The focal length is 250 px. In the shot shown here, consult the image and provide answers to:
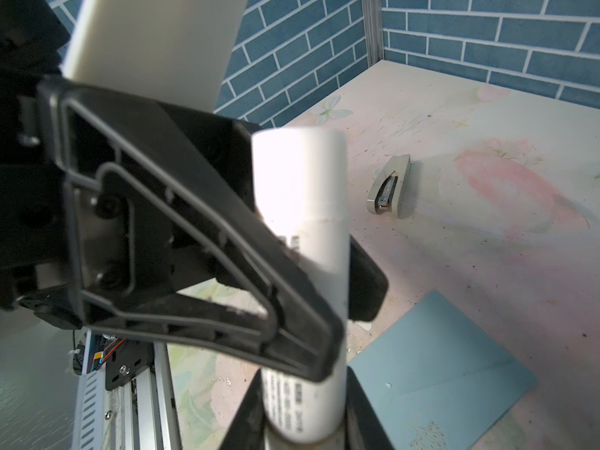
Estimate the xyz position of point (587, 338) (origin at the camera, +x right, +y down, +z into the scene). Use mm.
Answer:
(270, 100, 231)

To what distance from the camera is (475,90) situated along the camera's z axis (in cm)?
49.9

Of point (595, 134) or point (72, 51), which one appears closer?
point (72, 51)

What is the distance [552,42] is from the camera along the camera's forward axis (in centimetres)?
41.2

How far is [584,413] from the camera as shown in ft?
0.67

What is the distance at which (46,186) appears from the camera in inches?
2.45

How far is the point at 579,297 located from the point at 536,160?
0.650 ft

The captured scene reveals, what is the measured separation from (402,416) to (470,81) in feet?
1.90

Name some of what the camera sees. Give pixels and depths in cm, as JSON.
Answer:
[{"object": "white glue stick", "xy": [300, 233], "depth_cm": 5.5}, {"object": "grey stapler", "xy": [390, 190], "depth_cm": 38.1}]

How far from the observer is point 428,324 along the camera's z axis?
0.28 meters

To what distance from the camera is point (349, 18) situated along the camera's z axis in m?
0.66

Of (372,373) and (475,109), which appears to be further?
(475,109)

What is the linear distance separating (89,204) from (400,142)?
498mm

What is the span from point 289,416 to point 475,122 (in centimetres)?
53.7

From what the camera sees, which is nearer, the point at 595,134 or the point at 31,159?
the point at 31,159

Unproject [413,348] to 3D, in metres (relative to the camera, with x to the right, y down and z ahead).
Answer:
(0.123, 0.126, 0.270)

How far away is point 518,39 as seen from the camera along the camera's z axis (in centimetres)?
44.8

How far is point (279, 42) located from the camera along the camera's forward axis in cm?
60.8
